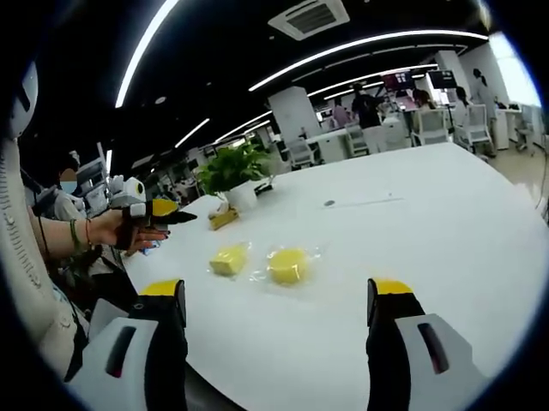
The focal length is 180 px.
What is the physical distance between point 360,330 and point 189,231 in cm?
97.0

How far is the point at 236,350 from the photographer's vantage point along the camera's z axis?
0.725 feet

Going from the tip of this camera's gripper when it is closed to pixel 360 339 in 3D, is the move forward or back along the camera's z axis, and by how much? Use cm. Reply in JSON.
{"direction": "forward", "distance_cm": 4.7}

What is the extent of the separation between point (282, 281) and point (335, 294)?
11.6cm

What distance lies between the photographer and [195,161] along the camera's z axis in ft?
17.764

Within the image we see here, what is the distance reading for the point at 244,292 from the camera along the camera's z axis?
1.182ft

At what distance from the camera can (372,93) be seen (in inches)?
173.24

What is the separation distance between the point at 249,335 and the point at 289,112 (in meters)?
5.800

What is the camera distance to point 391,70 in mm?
3773

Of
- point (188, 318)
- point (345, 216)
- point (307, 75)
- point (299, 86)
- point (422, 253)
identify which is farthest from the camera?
point (299, 86)

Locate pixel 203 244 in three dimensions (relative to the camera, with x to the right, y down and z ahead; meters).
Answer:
(-0.298, 0.173, 0.693)

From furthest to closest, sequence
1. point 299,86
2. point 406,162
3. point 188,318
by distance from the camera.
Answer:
1. point 299,86
2. point 406,162
3. point 188,318

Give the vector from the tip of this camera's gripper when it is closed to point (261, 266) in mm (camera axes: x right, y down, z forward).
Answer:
(-48, 104, 302)

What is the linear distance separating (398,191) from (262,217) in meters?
0.512

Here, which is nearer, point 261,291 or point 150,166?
point 261,291

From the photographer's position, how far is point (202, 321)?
0.997 ft

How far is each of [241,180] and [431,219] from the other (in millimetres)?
759

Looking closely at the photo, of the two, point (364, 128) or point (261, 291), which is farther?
point (364, 128)

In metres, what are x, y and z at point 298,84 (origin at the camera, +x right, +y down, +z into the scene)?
(0.747, -3.861, 4.974)

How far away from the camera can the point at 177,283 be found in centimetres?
9.2

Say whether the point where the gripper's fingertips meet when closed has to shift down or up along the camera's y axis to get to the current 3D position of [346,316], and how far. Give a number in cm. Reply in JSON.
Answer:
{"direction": "down", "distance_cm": 11.9}

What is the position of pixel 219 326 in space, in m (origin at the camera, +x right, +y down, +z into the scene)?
(-0.111, 0.244, 0.282)

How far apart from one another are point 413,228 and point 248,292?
39.4 cm

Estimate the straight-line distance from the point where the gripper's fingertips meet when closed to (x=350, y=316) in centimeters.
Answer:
18.0

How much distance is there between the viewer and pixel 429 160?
22.41 inches

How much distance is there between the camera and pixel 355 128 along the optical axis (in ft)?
8.764

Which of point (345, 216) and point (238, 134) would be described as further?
point (238, 134)
